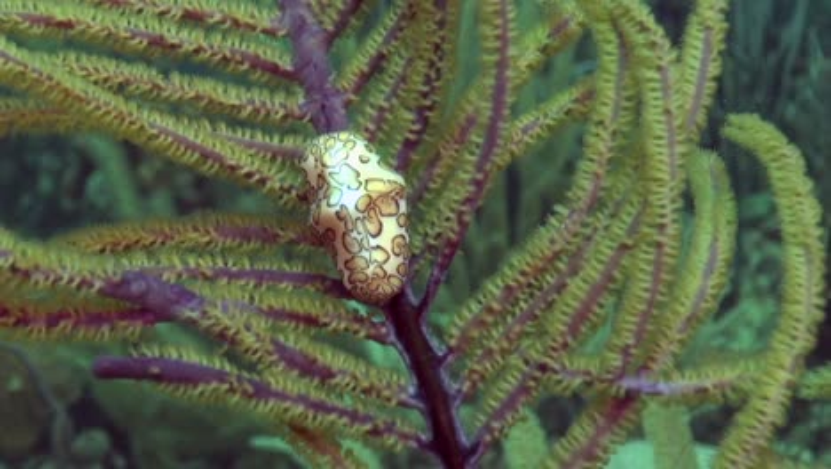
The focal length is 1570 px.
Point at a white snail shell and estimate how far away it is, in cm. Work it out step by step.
Pixel: (359, 214)
Edge pixels: (332, 134), (387, 299)
Size in the image = sqrt((387 - 332)^2 + (299 - 134)^2) = 174 px
Physical size ≈ 2.6 cm
Depth = focal length * physical size / size in the image = 1570 * 2.6 / 174 = 23.5 cm
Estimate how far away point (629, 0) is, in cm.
23.5
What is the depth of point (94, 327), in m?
0.223
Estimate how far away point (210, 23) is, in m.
0.245
